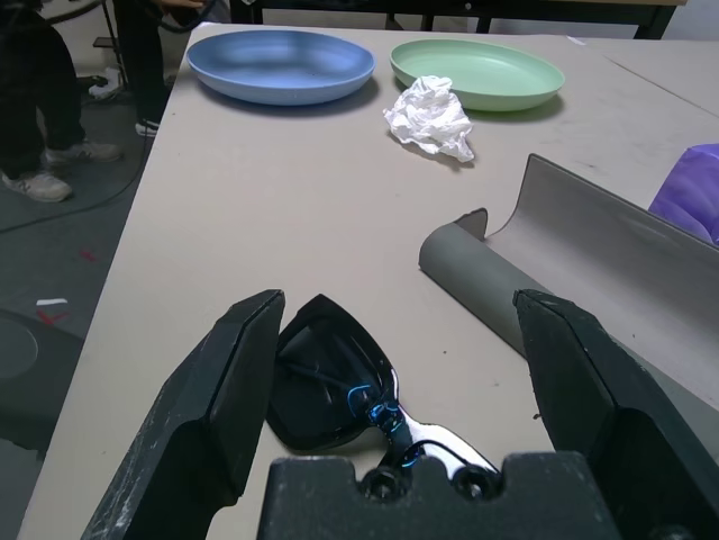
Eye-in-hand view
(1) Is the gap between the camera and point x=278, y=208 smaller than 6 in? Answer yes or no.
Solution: no
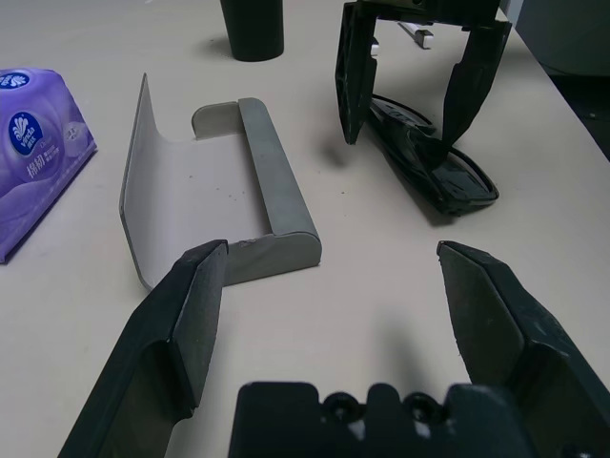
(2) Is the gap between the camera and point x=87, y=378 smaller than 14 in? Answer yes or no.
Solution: yes
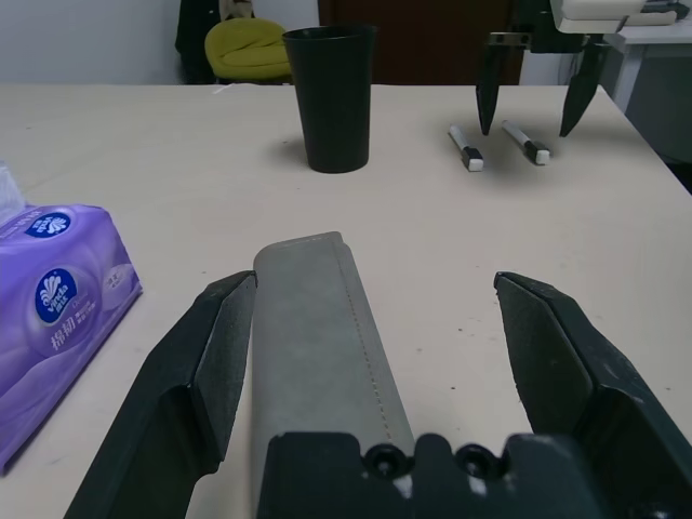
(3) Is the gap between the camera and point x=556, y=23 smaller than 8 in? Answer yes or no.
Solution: no
